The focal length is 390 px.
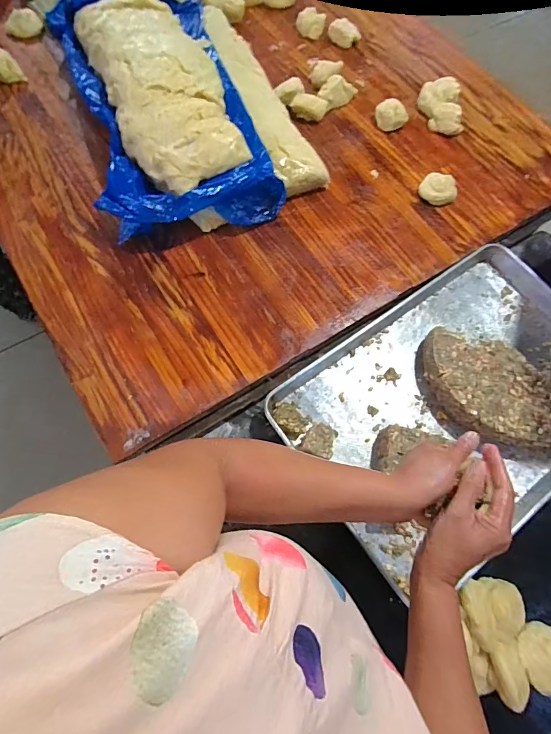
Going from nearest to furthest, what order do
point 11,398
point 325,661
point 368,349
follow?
point 325,661
point 368,349
point 11,398

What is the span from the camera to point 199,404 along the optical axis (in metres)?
0.669

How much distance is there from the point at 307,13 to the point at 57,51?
0.639 m

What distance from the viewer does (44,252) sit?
75.7 centimetres

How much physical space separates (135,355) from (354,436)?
414 mm

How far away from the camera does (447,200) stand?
0.840 meters

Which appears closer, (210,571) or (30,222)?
(210,571)

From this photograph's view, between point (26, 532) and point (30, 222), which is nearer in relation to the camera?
point (26, 532)

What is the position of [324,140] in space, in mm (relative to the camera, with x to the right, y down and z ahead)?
(113, -518, 899)

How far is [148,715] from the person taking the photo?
12.7 cm

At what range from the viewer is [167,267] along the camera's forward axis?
763 millimetres

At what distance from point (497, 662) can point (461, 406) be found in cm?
37.6

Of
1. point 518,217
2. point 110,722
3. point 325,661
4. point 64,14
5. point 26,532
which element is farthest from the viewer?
point 64,14

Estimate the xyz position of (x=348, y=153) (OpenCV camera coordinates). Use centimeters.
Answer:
(16.4, -48.4, 88.8)

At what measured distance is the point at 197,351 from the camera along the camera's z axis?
70.1 centimetres

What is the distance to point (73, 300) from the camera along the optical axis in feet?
2.386

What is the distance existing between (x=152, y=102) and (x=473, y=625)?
1027 mm

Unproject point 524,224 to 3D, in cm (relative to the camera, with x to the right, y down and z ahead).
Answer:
(54.4, -31.2, 85.6)

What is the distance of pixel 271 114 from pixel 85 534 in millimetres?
891

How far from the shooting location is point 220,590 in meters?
0.182

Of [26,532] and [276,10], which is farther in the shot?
[276,10]

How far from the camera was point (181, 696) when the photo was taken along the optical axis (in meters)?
0.142

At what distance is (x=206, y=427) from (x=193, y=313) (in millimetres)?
212
